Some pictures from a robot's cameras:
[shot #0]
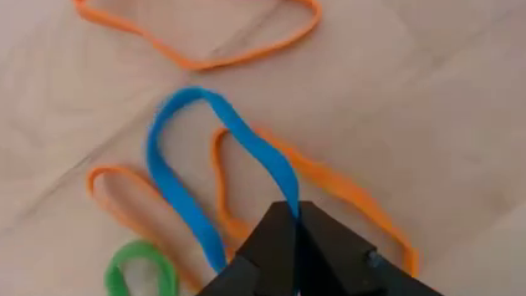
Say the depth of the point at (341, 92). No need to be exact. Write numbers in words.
thirteen centimetres
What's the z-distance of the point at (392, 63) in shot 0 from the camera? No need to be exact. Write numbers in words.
thirteen centimetres
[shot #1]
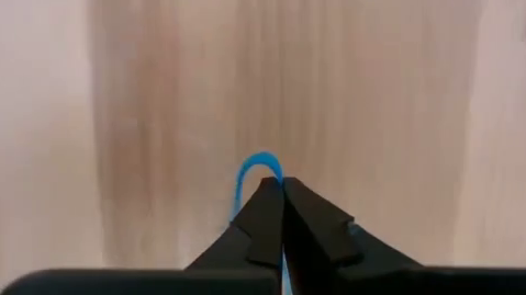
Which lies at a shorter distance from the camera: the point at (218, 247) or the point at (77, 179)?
the point at (218, 247)
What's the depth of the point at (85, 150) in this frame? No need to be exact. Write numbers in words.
eleven centimetres
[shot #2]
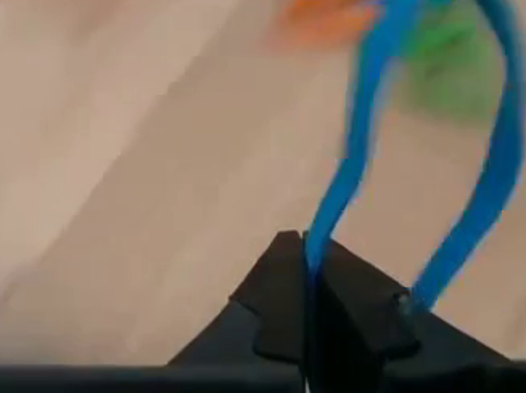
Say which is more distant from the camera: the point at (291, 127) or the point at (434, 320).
the point at (291, 127)
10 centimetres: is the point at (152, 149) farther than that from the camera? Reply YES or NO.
YES
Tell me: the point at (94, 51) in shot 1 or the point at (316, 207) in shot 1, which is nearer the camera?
the point at (316, 207) in shot 1
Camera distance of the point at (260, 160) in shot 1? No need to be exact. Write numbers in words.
thirteen centimetres
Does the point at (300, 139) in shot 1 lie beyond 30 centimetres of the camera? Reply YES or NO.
NO
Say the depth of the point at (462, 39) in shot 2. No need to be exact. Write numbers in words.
twenty-six centimetres
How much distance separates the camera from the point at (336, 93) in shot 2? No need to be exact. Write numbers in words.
twenty-five centimetres
